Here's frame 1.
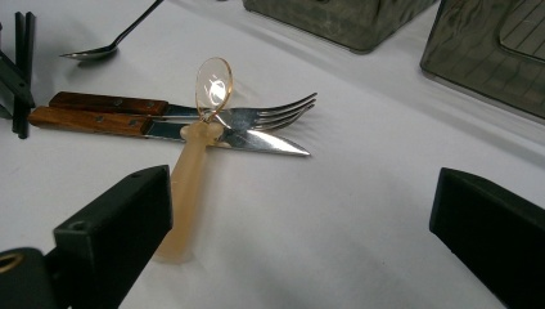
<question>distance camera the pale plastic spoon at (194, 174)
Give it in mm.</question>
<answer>About 149mm.</answer>
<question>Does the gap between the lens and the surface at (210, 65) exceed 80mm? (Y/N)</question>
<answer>Y.</answer>
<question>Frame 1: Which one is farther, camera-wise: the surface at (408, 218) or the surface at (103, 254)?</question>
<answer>The surface at (408, 218).</answer>
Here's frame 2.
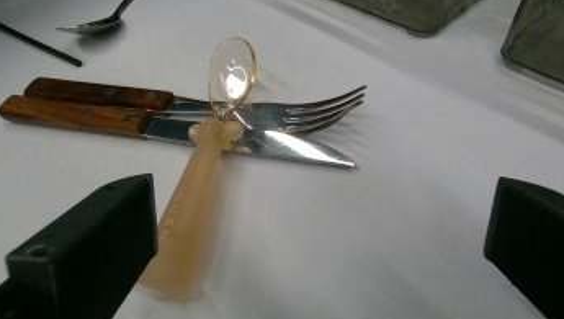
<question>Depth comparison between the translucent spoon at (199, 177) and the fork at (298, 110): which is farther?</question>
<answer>The fork.</answer>
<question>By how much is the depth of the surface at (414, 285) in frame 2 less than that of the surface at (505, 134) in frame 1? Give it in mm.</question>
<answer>31mm.</answer>
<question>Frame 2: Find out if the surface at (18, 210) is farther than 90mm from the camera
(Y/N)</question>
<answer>Y.</answer>
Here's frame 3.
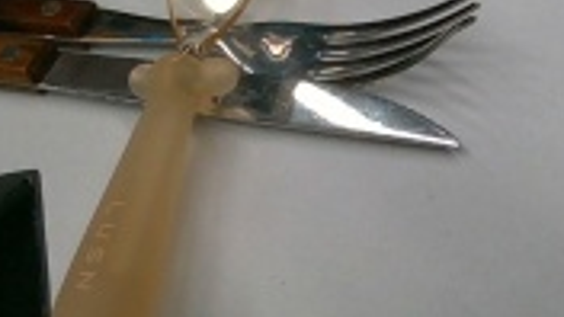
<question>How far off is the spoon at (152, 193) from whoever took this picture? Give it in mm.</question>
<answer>About 144mm.</answer>
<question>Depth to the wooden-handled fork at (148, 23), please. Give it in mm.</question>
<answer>About 187mm.</answer>
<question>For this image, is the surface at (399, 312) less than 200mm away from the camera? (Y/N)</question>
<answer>Y.</answer>
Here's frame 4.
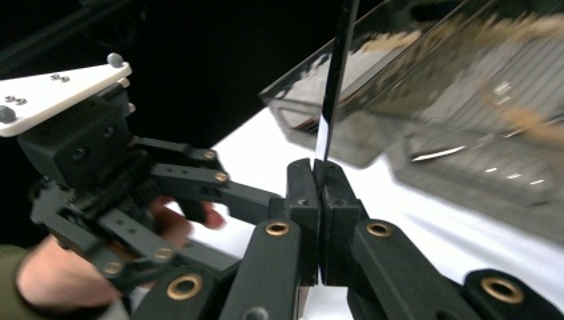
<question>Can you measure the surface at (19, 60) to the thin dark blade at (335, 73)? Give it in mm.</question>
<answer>About 1045mm.</answer>
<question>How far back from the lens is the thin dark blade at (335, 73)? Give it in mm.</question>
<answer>About 81mm.</answer>
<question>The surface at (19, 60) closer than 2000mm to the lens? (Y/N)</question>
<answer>Y.</answer>
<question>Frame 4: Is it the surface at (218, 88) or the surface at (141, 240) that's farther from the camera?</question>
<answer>The surface at (218, 88).</answer>
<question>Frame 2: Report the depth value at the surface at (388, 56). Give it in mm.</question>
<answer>About 201mm.</answer>
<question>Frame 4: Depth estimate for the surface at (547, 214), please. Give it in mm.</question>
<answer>About 154mm.</answer>
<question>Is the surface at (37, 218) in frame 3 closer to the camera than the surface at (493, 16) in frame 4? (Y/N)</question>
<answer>Y.</answer>
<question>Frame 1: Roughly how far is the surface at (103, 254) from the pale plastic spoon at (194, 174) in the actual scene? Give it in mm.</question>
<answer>About 91mm.</answer>
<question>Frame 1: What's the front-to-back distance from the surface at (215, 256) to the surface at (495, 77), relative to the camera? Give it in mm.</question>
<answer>About 29mm.</answer>
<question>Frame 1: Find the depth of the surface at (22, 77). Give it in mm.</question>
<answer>About 214mm.</answer>
